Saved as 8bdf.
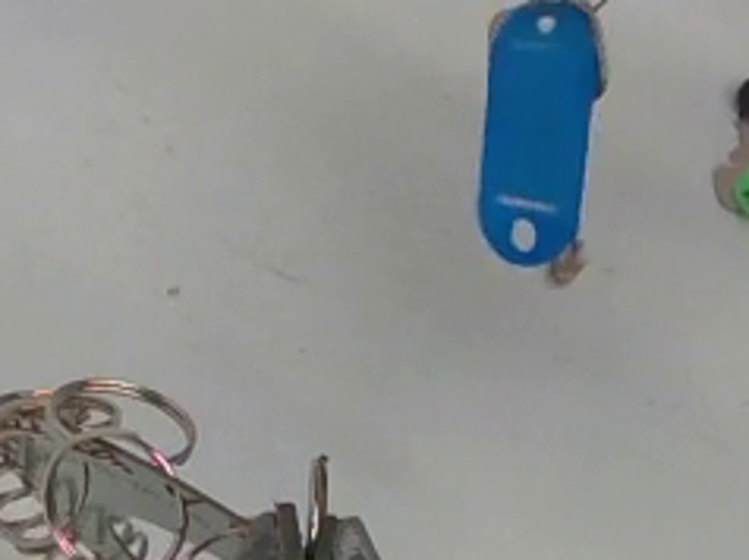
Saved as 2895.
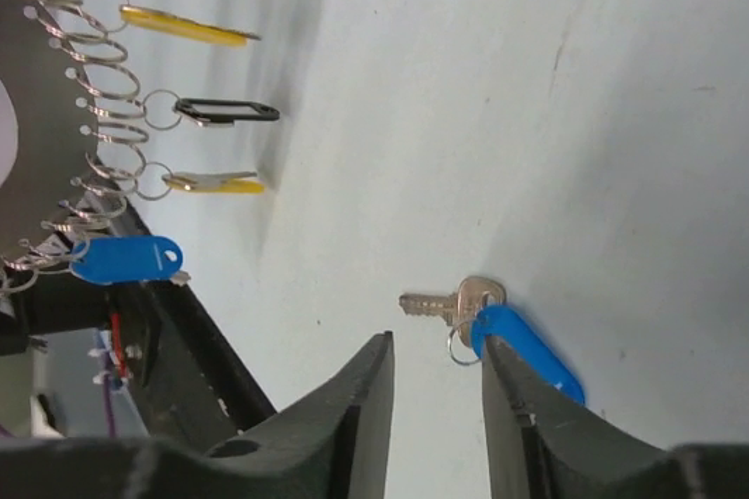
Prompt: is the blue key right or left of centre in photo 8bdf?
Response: right

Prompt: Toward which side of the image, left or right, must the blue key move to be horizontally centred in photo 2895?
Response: right

